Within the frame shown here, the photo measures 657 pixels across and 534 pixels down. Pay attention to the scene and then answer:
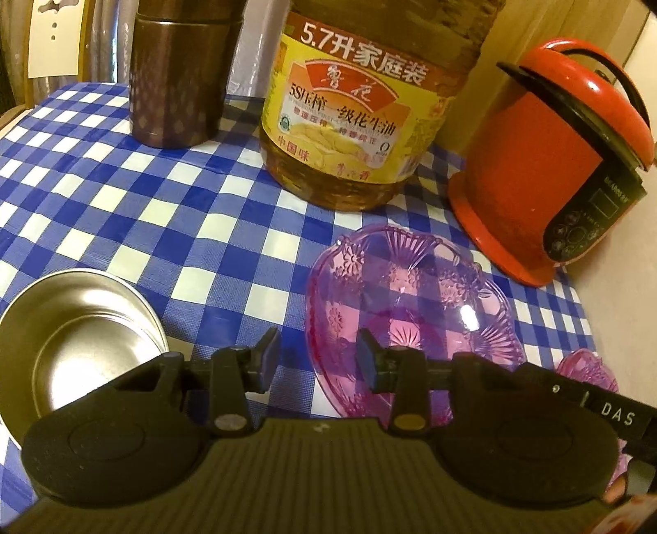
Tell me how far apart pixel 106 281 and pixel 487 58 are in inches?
19.03

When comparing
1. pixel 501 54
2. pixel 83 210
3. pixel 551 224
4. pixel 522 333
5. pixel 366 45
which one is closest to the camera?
pixel 366 45

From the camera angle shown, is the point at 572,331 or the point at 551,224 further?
the point at 572,331

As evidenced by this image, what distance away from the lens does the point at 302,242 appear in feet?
0.84

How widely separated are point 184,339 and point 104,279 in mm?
64

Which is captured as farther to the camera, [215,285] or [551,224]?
[551,224]

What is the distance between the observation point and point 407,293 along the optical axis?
0.836ft

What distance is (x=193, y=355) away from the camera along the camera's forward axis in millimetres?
174

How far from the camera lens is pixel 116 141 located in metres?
0.26

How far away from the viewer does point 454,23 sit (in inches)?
6.04

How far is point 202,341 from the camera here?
0.18 meters

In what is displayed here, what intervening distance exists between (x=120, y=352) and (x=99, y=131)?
0.884 ft

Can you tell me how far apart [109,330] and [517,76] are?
40.8cm

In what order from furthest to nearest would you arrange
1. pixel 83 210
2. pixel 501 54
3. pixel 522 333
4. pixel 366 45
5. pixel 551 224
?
pixel 501 54 → pixel 522 333 → pixel 551 224 → pixel 83 210 → pixel 366 45

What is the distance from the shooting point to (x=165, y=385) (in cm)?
7.3

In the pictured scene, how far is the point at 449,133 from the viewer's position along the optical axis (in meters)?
0.42

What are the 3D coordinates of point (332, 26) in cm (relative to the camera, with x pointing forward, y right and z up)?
(16.4, 0.8, 15.9)

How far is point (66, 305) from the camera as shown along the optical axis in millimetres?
142

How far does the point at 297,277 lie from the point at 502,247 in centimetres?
24.5

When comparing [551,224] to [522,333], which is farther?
[522,333]

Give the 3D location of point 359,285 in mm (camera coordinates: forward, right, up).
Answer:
(239, 30, -21)

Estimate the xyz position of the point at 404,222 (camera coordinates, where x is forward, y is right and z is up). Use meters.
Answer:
(0.314, 0.089, 0.039)

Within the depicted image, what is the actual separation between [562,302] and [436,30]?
1.253ft
